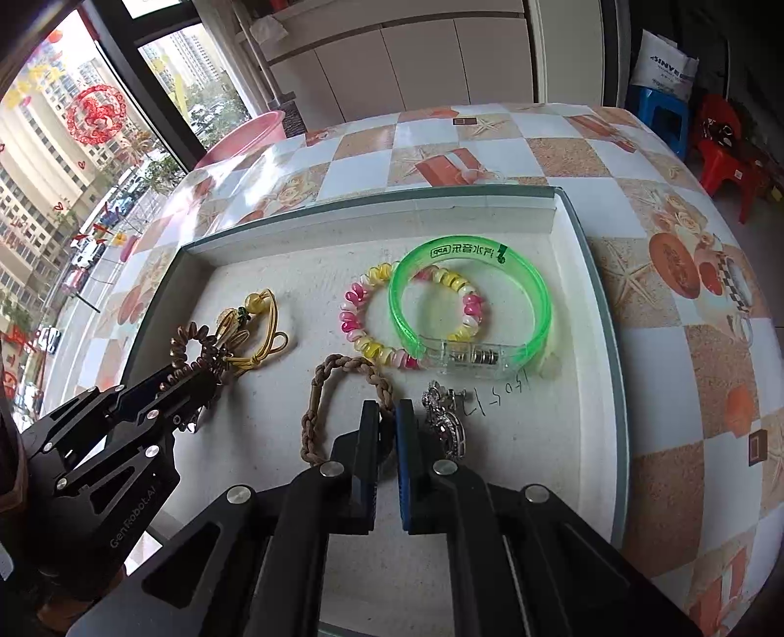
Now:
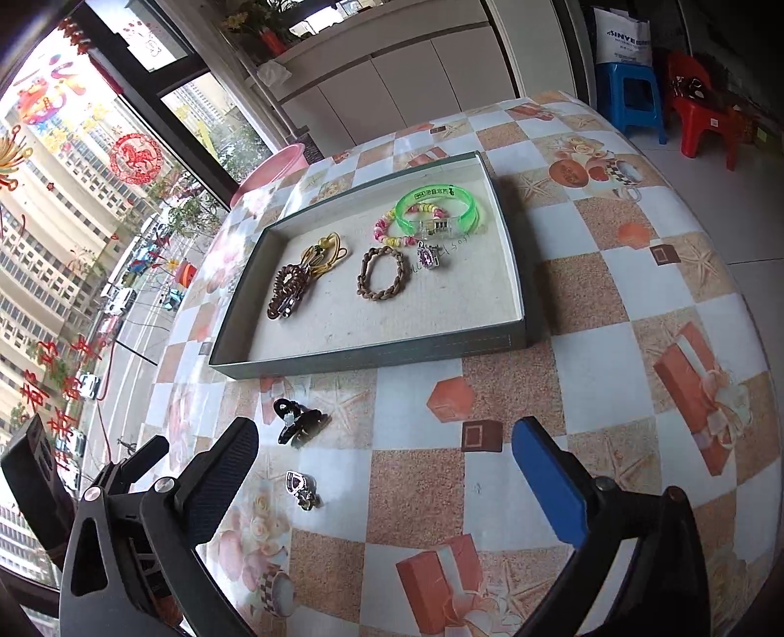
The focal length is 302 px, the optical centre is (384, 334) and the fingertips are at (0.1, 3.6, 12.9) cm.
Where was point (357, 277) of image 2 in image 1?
[303, 417]
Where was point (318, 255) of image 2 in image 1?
[242, 330]
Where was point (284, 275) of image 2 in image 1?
[189, 345]
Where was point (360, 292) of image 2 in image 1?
[305, 459]
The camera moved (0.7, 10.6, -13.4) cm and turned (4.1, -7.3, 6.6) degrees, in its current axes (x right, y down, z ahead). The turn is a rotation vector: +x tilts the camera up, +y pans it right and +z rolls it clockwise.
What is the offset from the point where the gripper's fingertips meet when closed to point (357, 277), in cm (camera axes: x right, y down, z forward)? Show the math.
Match in image 1: (303, 417)
Lens distortion: small
Corrected for the turn = (303, 417) rotated by (-4.1, 7.3, -6.6) degrees = (353, 445)
Shift in y = 445 - 277 = 168 px
Pixels from centre = 445 - 334 = 111 px
Depth = (focal length * move down - pixels from centre * move ahead) / shift = (302 * 10.6 - 111 * (-13.4)) / 168 = (3201.2 - (-1487.4)) / 168 = 4688.6 / 168 = 27.9 cm
Right of the camera: about -2.4 cm
Down from the camera: about -5.4 cm
From the fingertips = (right, down, depth) - fingertips = (-2.4, -5.4, 27.9) - (0.1, 3.6, 12.9) = (-2.5, -9.0, 15.0) cm
Between the fingers? no
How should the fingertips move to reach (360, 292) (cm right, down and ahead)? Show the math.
Match in image 1: (305, 459)
Lens distortion: small
Corrected for the turn = (305, 459) rotated by (-4.1, 7.3, -6.6) degrees = (359, 488)
Shift in y = 488 - 292 = 196 px
Pixels from centre = 488 - 334 = 154 px
Depth = (focal length * move down - pixels from centre * move ahead) / shift = (302 * 10.6 - 154 * (-13.4)) / 196 = (3201.2 - (-2063.6)) / 196 = 5264.8 / 196 = 26.9 cm
Right of the camera = (x - centre x) * depth / focal length = (360 - 384) * 26.9 / 302 = -2.1 cm
Down from the camera = (y - centre y) * depth / focal length = (292 - 334) * 26.9 / 302 = -3.7 cm
From the fingertips = (right, down, depth) - fingertips = (-2.1, -3.7, 26.9) - (0.1, 3.6, 12.9) = (-2.2, -7.3, 14.0) cm
Between the fingers? no
